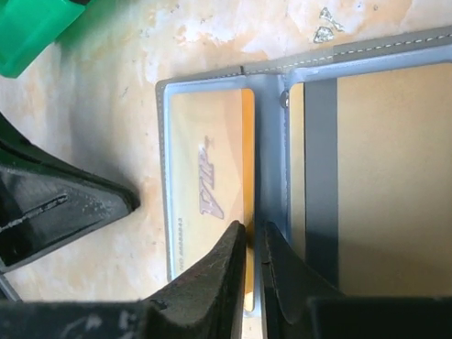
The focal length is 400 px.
- If the gold card seen at 394,126 were pushed directly away from the grey strip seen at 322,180, would it move to the left or right in the image?
- right
- For an observer opposite the camera and looking at it, does the gold card seen at 394,126 appear to the left of the grey strip?
- yes
- Scrolling through this picture from its lower end, which of the gold card seen at 394,126 or the grey strip do you come across first?
- the grey strip
